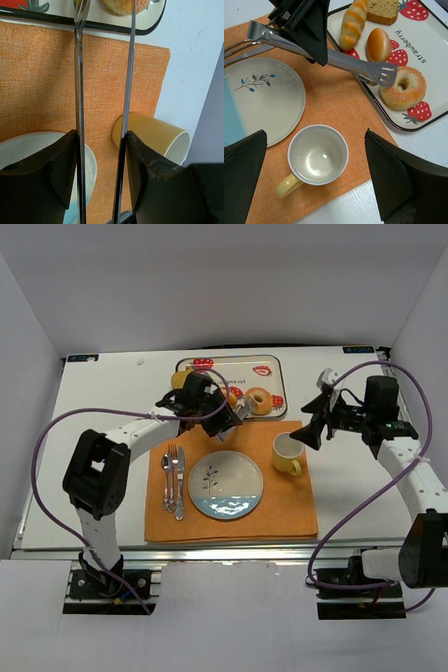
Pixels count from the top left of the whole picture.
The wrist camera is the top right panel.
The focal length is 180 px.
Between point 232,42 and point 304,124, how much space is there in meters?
0.28

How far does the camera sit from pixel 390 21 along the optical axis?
461mm

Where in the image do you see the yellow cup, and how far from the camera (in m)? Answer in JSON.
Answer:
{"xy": [318, 154], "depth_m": 0.330}

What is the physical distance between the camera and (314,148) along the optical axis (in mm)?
330

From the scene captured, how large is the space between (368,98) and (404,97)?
6.9 centimetres

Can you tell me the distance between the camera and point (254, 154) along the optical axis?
0.12 metres

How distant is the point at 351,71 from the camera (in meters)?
0.33

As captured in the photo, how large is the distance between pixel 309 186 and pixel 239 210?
22.6 centimetres

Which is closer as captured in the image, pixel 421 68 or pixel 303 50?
pixel 303 50

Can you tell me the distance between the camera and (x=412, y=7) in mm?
497

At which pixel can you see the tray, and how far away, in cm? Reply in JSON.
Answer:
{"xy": [444, 51], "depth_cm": 44.7}

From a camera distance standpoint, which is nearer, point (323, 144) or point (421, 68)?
point (323, 144)

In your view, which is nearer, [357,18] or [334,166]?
[334,166]

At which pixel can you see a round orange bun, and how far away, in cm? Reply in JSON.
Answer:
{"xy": [379, 44], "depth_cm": 39.3}

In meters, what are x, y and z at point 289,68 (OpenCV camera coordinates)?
(-0.103, -0.095, 0.394)

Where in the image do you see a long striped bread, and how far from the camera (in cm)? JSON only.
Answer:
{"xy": [353, 21], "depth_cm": 40.0}

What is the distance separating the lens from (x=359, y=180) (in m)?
0.31

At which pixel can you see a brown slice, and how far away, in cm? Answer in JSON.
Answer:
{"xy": [382, 9], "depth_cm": 45.8}

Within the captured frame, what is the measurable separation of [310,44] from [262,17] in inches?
10.99

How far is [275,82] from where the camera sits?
1.258 ft

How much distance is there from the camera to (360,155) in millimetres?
335

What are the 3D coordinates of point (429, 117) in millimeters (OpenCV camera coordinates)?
(187, 11, 377)
